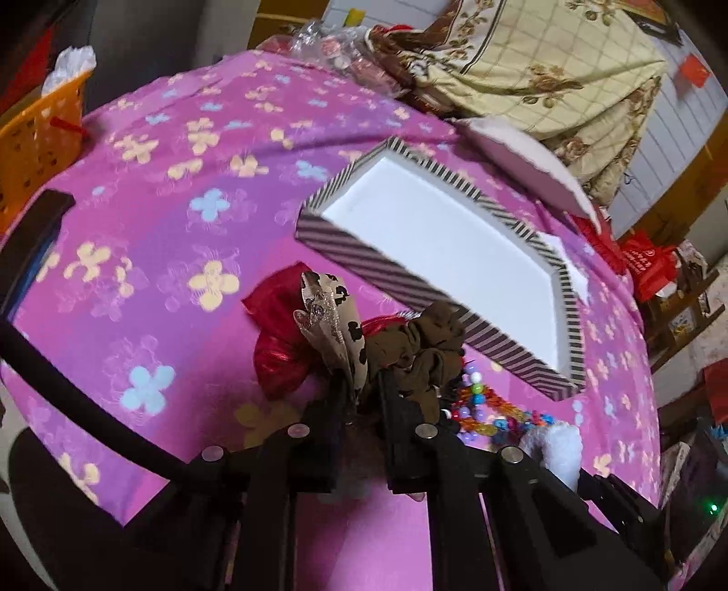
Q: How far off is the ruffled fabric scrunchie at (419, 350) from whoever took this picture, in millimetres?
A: roughly 160 mm
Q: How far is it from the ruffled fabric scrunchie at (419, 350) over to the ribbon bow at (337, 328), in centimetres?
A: roughly 6.5 cm
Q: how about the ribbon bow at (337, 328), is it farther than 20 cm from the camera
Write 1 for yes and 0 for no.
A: 0
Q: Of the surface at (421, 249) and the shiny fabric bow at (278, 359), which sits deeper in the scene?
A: the surface at (421, 249)
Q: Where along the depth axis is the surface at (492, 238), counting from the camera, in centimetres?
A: roughly 35.5 cm
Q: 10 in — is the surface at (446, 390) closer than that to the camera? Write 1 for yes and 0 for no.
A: 1
